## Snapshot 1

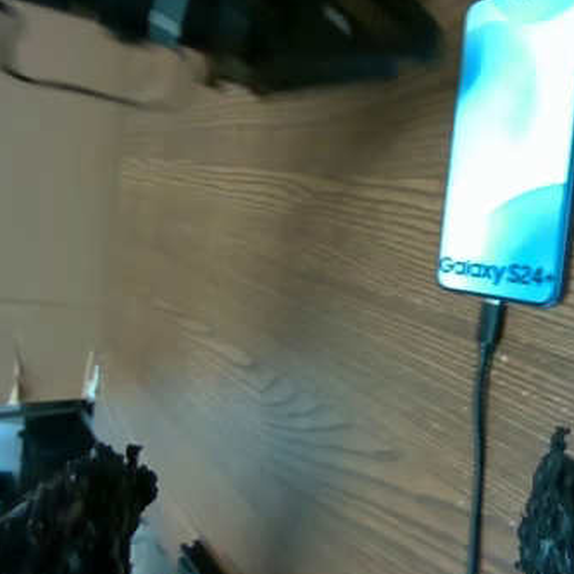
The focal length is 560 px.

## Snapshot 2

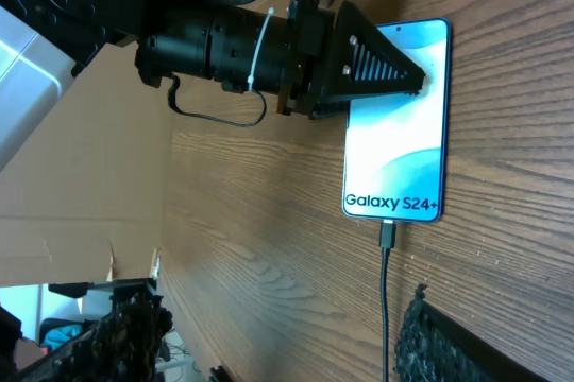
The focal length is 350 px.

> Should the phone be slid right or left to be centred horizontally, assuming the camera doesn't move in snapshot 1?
Left
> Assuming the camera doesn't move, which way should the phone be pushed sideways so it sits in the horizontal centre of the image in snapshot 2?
Left
